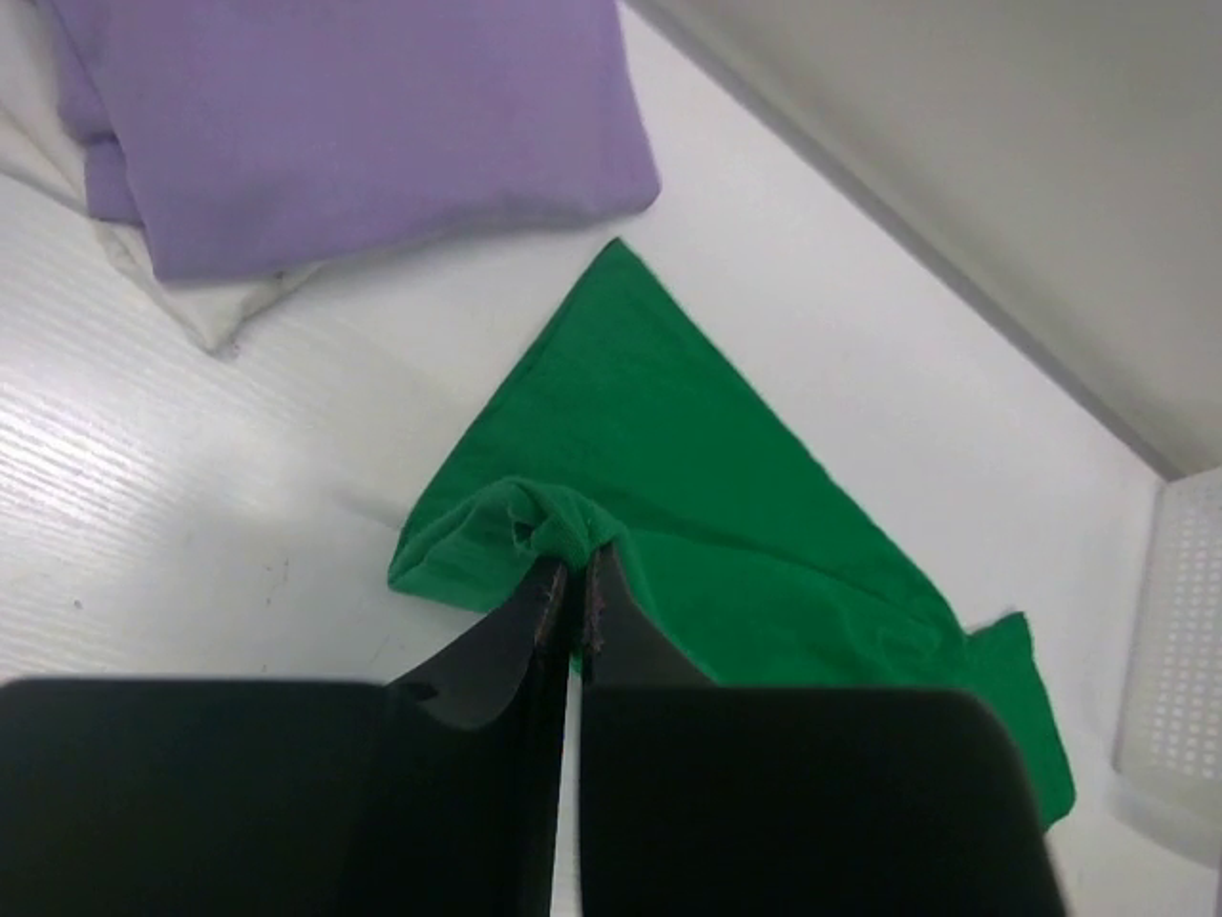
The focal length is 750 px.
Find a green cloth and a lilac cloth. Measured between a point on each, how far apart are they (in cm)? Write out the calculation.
Green cloth: pixel (621, 434), depth ≈ 40.1 cm
Lilac cloth: pixel (273, 134), depth ≈ 27.0 cm
Difference in the image plane ≈ 16.5 cm
Depth difference = 40.1 - 27.0 = 13.1 cm
Distance = √(difference in the image plane² + depth difference²) = √(16.5² + 13.1²) = 21.1 cm
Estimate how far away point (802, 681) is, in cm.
45.3
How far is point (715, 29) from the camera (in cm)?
44.1
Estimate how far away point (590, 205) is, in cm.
37.3
